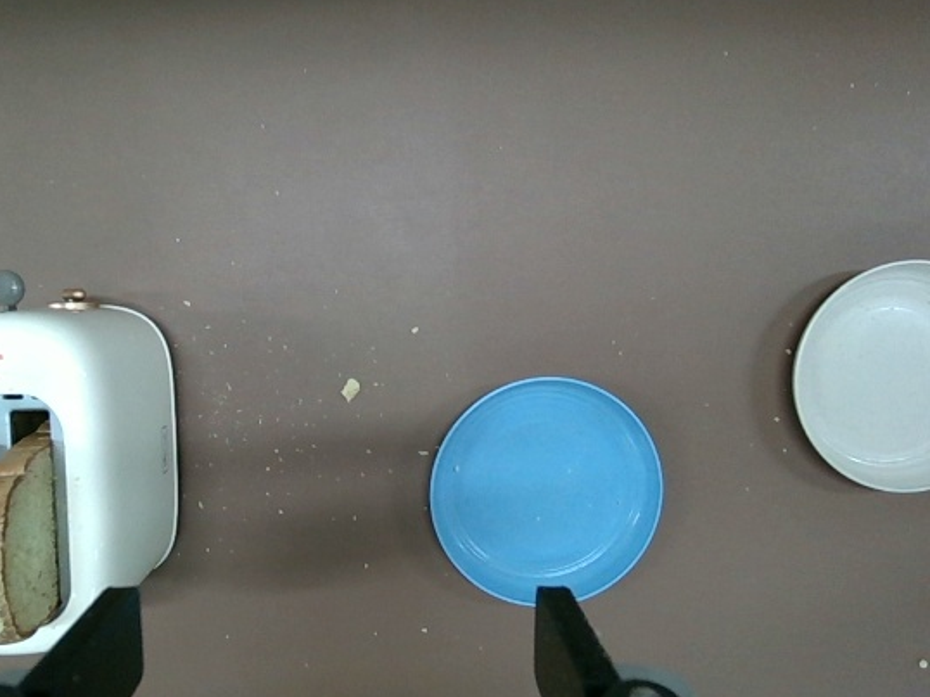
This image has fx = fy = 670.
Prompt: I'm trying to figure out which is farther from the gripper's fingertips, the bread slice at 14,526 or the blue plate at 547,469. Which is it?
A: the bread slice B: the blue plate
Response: B

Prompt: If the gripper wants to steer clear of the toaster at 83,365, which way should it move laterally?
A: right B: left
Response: A

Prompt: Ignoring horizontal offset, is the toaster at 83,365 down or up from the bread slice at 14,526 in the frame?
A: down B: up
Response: B

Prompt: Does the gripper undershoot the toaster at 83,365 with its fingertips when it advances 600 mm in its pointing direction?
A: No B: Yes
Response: A

